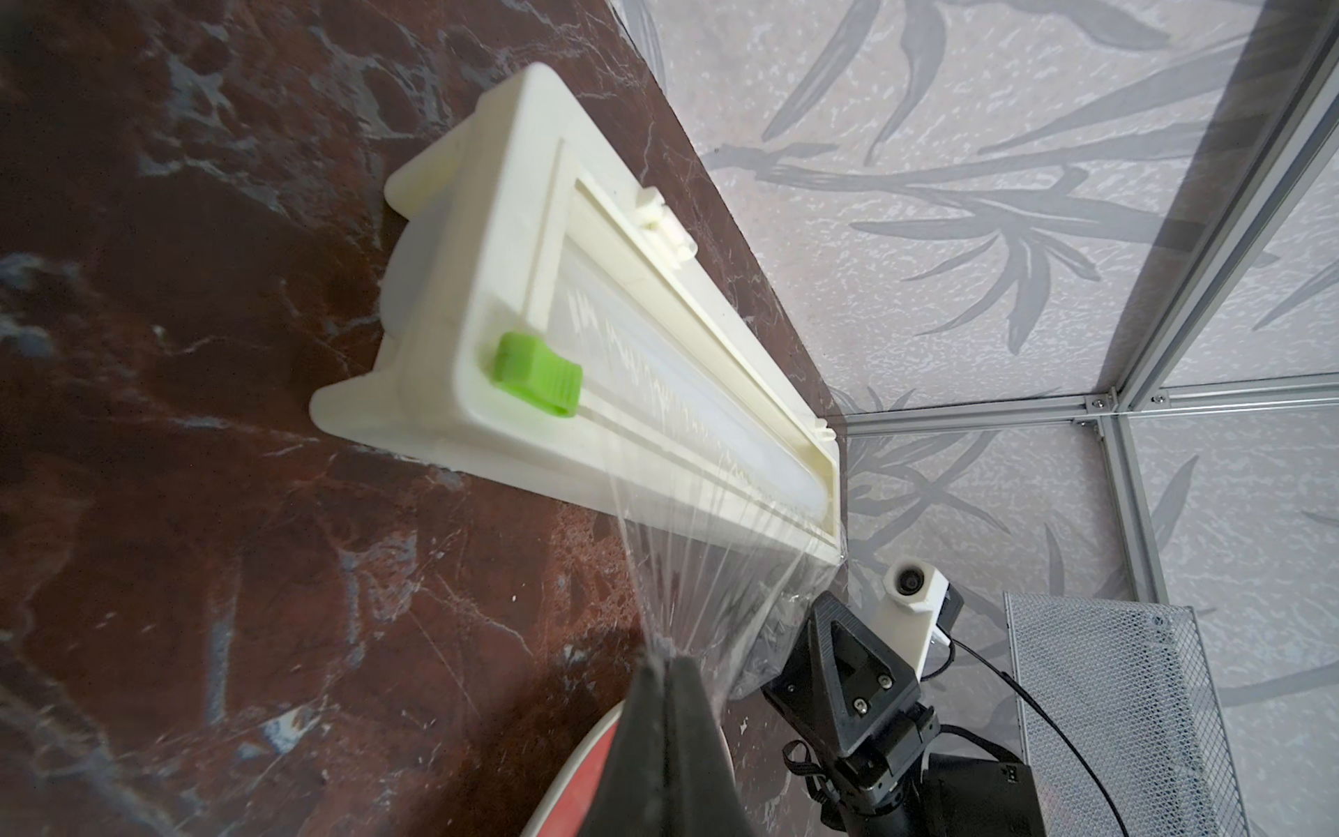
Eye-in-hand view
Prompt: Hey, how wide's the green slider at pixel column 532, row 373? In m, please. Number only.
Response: 0.011

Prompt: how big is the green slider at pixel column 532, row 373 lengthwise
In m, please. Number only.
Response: 0.019

